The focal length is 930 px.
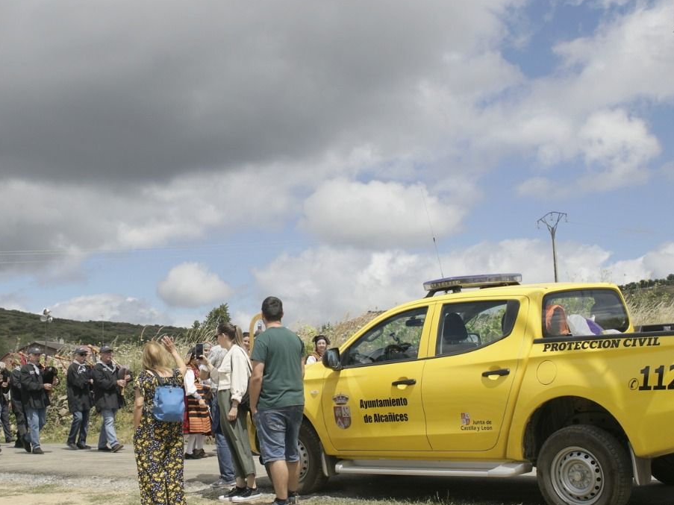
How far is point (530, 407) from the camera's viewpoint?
7.92 meters

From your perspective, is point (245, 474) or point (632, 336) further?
point (245, 474)

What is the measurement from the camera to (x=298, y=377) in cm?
871

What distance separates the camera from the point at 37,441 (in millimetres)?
17027

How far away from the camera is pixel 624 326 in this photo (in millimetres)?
9027

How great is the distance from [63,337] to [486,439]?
57911 millimetres

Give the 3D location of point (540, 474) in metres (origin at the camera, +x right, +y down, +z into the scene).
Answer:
(1.67, 1.83, 7.84)

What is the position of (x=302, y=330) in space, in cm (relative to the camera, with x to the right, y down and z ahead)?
(-89, 199, 2383)

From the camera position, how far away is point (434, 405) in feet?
28.0

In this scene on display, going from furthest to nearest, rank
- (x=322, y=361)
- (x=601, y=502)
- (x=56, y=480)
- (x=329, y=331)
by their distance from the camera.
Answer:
(x=329, y=331) → (x=56, y=480) → (x=322, y=361) → (x=601, y=502)

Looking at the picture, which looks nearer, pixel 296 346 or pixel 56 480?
pixel 296 346

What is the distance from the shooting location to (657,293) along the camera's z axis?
68.2ft

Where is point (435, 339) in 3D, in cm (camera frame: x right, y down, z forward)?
(91, 81, 878)

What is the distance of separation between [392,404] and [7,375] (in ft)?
36.7

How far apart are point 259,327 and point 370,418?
174cm

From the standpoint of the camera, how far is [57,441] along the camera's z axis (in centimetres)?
2078

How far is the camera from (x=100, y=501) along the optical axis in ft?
32.6

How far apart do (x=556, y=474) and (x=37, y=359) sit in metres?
12.6

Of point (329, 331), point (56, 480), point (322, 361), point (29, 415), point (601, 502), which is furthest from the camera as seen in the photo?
point (329, 331)

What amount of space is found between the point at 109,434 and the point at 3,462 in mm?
2203

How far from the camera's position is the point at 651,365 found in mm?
7351

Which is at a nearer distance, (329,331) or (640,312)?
(640,312)

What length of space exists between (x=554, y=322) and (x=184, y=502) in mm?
3737
